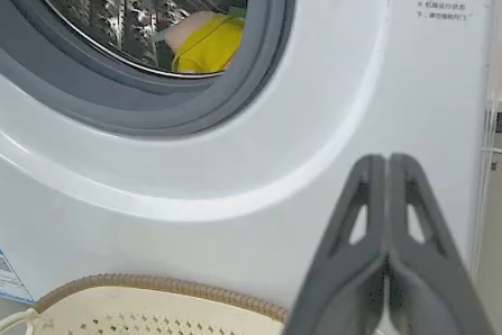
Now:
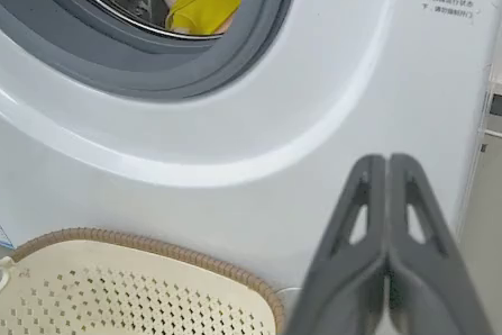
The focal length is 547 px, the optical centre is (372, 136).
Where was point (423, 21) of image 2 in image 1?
[420, 29]
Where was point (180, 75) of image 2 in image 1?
[188, 110]
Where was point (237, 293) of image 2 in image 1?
[261, 326]
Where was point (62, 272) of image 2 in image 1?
[85, 321]
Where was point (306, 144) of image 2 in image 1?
[316, 164]
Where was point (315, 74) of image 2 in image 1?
[320, 95]
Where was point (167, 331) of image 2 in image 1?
out of view
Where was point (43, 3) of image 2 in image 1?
[53, 56]
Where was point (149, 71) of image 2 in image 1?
[160, 109]
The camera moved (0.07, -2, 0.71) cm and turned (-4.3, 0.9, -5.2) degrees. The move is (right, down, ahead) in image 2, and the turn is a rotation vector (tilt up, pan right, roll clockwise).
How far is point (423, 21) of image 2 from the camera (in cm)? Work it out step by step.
Match in image 1: (420, 29)
Lens distortion: small
With the camera's turn undone = (420, 29) rotated by (4.3, -0.9, 5.2) degrees = (424, -10)
Parallax in y = -10 − 21 = -31 px
Pixels from centre = -10 − 136 = -146 px
Depth = (focal length × move down − pixels from centre × move ahead) / parallax = (547 × (-2) − (-146) × 0.71) / (-31) = (-1094 − (-103.66)) / (-31) = -990.34 / (-31) = 31.9 cm
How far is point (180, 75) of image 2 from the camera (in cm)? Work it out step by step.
Match in image 1: (188, 110)
Lens distortion: small
With the camera's turn undone = (188, 110) rotated by (4.3, -0.9, 5.2) degrees = (182, 51)
Parallax in y = 51 − 75 = -24 px
Pixels from centre = 51 − 136 = -85 px
Depth = (focal length × move down − pixels from centre × move ahead) / parallax = (547 × (-2) − (-85) × 0.71) / (-24) = (-1094 − (-60.35)) / (-24) = -1033.65 / (-24) = 43.1 cm
